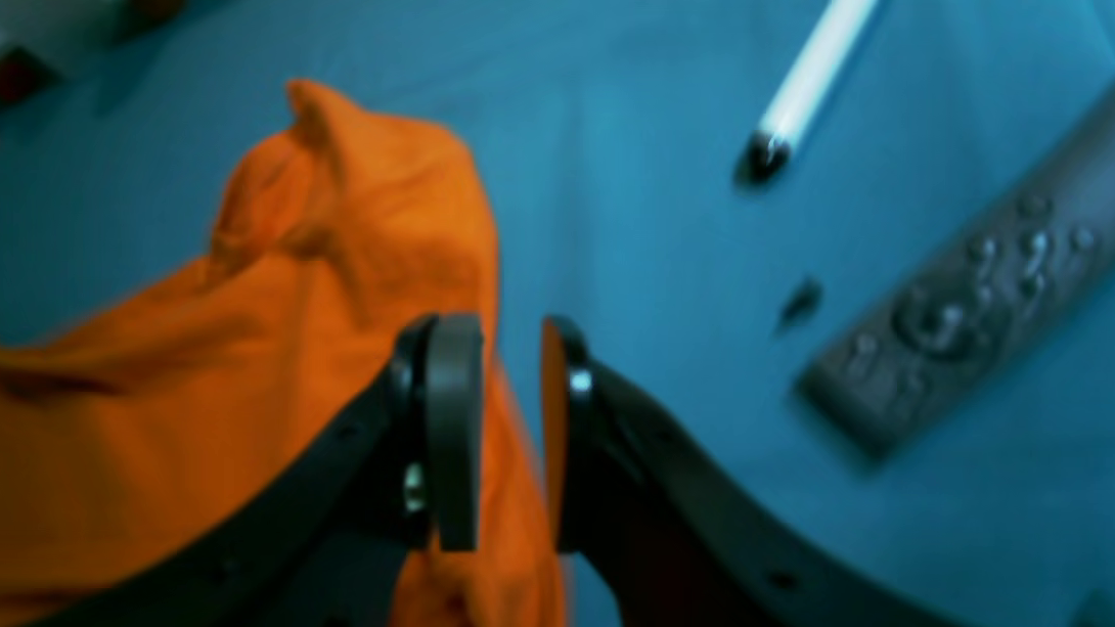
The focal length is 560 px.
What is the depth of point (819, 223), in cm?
21.1
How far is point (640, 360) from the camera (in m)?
0.224
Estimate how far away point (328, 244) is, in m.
0.277
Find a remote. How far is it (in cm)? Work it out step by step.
Pixel: (985, 305)
Edge pixels: (967, 225), (1055, 320)
Apparent size = √((1055 - 967)² + (320 - 225)²) = 129 px
True size ≈ 3.8 cm
Distance = focal length × true size / apparent size = 560 × 3.8 / 129 = 16.5 cm
